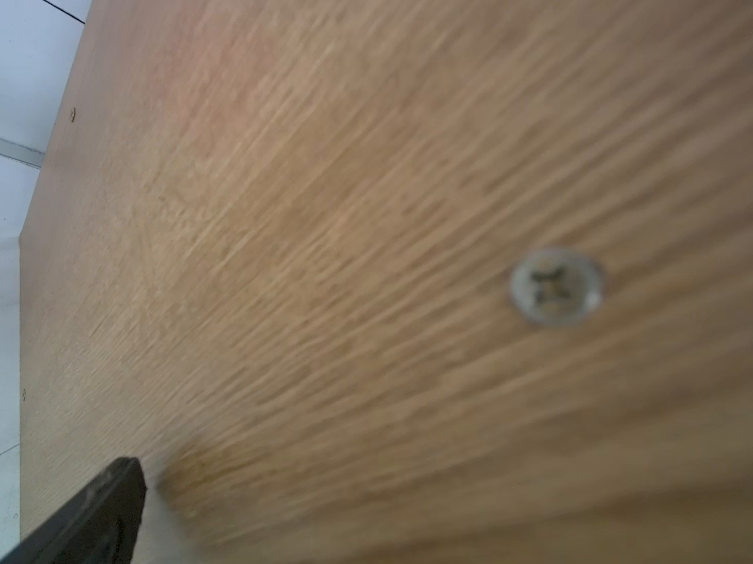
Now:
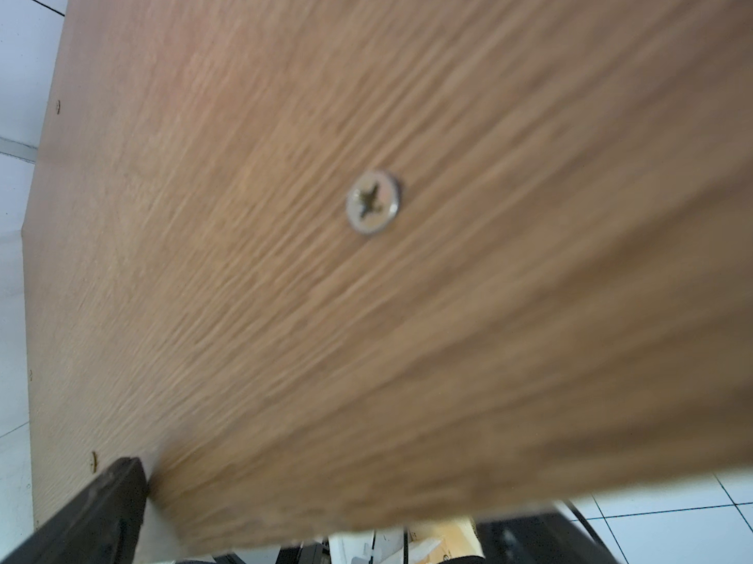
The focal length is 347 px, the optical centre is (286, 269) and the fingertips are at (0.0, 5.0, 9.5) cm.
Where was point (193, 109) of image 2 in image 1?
[260, 138]
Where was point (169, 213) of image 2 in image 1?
[222, 249]
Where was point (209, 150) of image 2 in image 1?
[284, 187]
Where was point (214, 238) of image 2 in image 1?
[288, 287]
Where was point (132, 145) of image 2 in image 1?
[172, 167]
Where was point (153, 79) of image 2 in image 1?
[204, 99]
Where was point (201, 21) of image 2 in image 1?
[275, 43]
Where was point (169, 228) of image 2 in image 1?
[222, 266]
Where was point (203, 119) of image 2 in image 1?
[275, 151]
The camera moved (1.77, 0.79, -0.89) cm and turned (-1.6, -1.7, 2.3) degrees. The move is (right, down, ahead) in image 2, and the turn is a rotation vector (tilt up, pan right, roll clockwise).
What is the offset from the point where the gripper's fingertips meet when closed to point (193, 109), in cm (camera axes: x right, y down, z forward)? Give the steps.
Match in image 1: (260, 138)
Lens distortion: small
Without the rotation = (260, 138) rotated by (1.6, 1.7, -2.3) degrees = (265, 128)
Disparity in x = 265 - 193 = 72 px
Pixels from centre = 265 - 286 = -21 px
Depth = (focal length * move right - pixels from centre * move ahead) / disparity = (347 * 1.77 - (-21) * (-0.89)) / 72 = (614.19 - 18.69) / 72 = 595.5 / 72 = 8.3 cm
Right of the camera ~ -2.2 cm
Down from the camera ~ -3.6 cm
Offset = (right, down, depth) - fingertips = (-2.2, -3.6, 8.3) - (0.0, 5.0, 9.5) = (-2.2, -8.6, -1.2) cm
Would closing now pinch that exact spot? no
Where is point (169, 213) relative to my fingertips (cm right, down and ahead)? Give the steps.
Match in image 1: (222, 249)
Lens distortion: small
Without the rotation = (222, 249) rotated by (1.6, 1.7, -2.3) degrees = (232, 242)
Disparity in x = 232 - 169 = 63 px
Pixels from centre = 232 - 286 = -54 px
Depth = (focal length * move right - pixels from centre * move ahead) / disparity = (347 * 1.77 - (-54) * (-0.89)) / 63 = (614.19 - 48.06) / 63 = 566.13 / 63 = 9.0 cm
Right of the camera ~ -3.0 cm
Down from the camera ~ -1.3 cm
Offset = (right, down, depth) - fingertips = (-3.0, -1.3, 9.0) - (0.0, 5.0, 9.5) = (-3.0, -6.3, -0.5) cm
Would closing now pinch that exact spot? no
